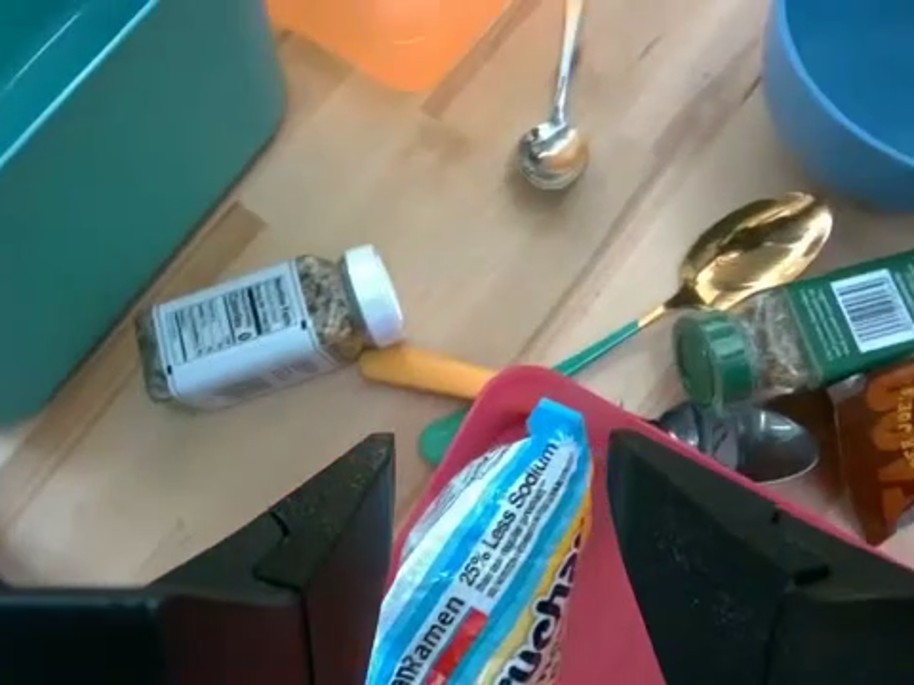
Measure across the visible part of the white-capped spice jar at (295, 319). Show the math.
True size ≈ 10.9 cm
Edge pixels: (144, 370), (394, 287)
Apparent size = √((394 − 144)² + (370 − 287)²) = 263 px
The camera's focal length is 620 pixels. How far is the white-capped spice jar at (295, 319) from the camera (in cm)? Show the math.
Depth = focal length × true size ÷ apparent size = 620 × 10.9 ÷ 263 = 25.7 cm
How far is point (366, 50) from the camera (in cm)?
33.0
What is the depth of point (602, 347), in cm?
27.8
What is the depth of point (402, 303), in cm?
29.6
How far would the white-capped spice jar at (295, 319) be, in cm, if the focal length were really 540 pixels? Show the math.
Depth = focal length × true size ÷ apparent size = 540 × 10.9 ÷ 263 = 22.4 cm
